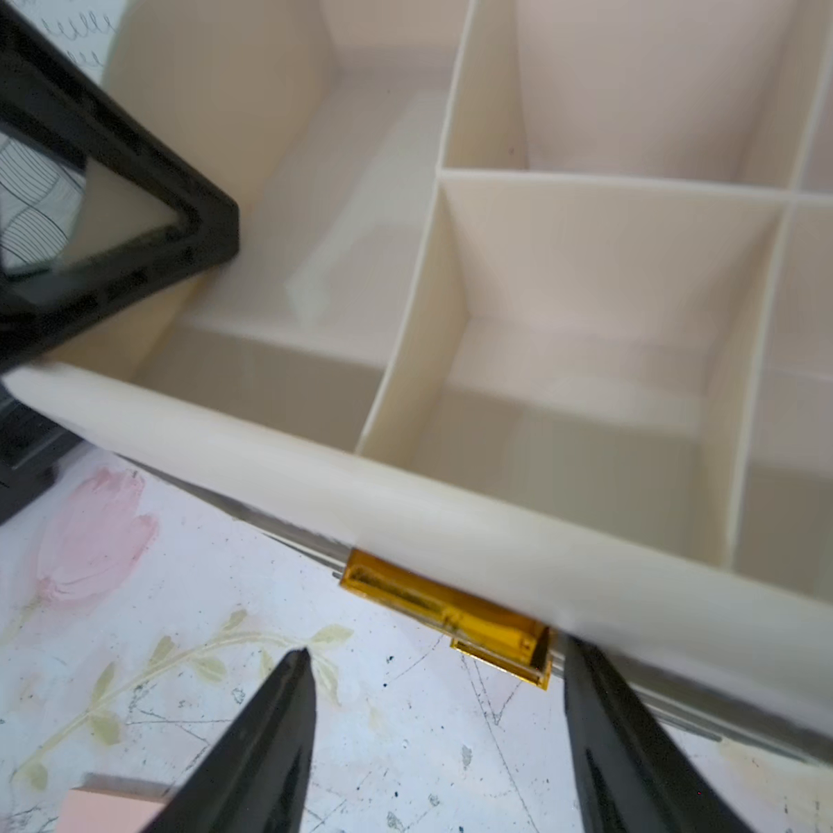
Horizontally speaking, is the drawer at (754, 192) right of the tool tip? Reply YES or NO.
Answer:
YES
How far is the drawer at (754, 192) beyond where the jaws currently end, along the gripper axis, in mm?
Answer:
14
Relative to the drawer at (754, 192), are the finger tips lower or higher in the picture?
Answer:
lower
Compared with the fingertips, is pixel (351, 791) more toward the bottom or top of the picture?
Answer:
bottom
